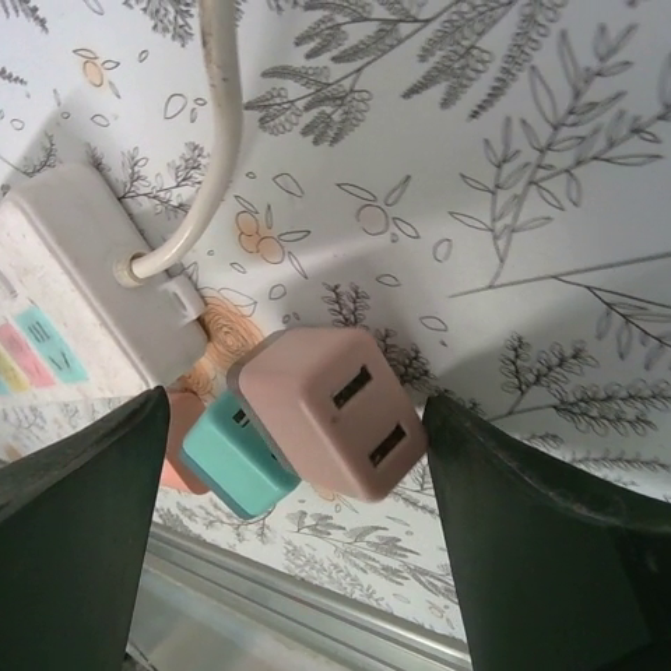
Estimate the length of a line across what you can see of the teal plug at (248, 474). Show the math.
Actual size ≈ 3.9 cm
Edges: (200, 419), (274, 504)
Size in pixels = √((274 - 200)² + (504 - 419)²) = 113 px
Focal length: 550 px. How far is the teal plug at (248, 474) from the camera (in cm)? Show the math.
Distance from the camera = focal length × actual size / size in pixels = 550 × 3.9 / 113 = 19.0 cm
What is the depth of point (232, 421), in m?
0.182
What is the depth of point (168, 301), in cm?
18.6
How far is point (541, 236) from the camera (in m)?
0.105
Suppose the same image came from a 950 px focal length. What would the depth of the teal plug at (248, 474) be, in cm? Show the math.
Distance from the camera = focal length × actual size / size in pixels = 950 × 3.9 / 113 = 32.8 cm
